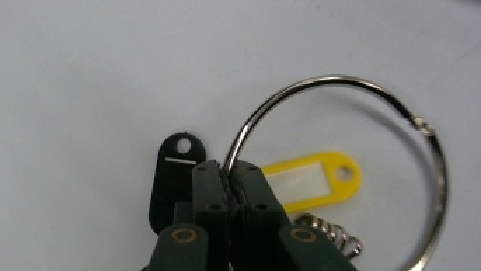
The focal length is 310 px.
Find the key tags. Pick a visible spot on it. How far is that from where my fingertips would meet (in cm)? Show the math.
Where the fingertips would meet: pixel (222, 186), depth: about 11.2 cm
Key tags: pixel (312, 181), depth: about 12.8 cm
Ahead = object depth - fingertip depth = 12.8 - 11.2 = 1.6 cm
Right of the fingertips: about 3.9 cm
Down from the fingertips: about -0.1 cm
Straight-line distance = sqrt(ahead^2 + right^2 + down^2) = sqrt(1.6^2 + 3.9^2 + (-0.1)^2) = 4.2 cm
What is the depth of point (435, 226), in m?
0.118
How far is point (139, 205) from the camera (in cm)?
14.5
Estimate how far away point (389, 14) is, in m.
0.122
